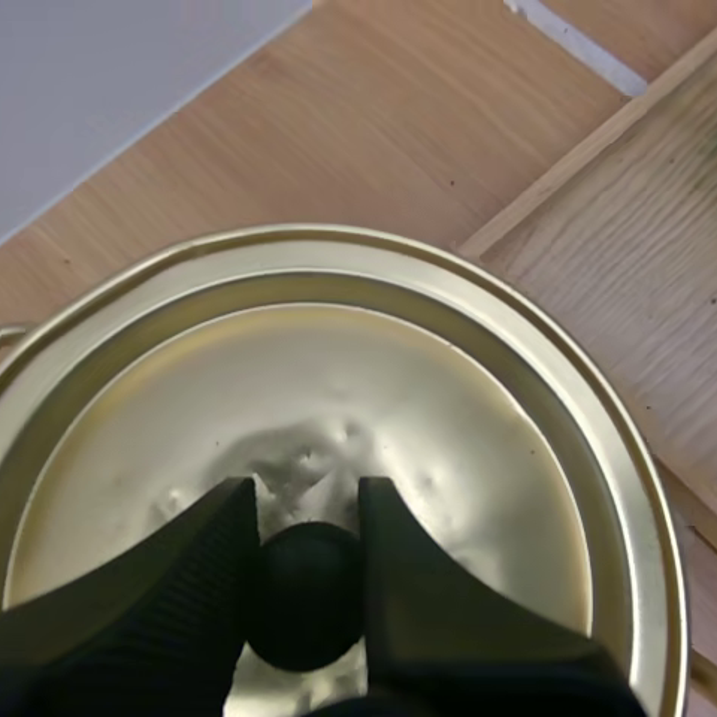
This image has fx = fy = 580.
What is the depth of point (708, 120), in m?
0.244
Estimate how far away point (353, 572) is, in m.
0.113
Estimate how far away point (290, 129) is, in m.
0.263
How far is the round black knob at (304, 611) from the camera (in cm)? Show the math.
Physical span ~ 2.8 cm
Endpoints: (304, 523), (304, 671)
Span in the image = 671 - 523 = 148 px
Distance = focal length * physical span / span in the image = 580 * 2.8 / 148 = 11.0 cm
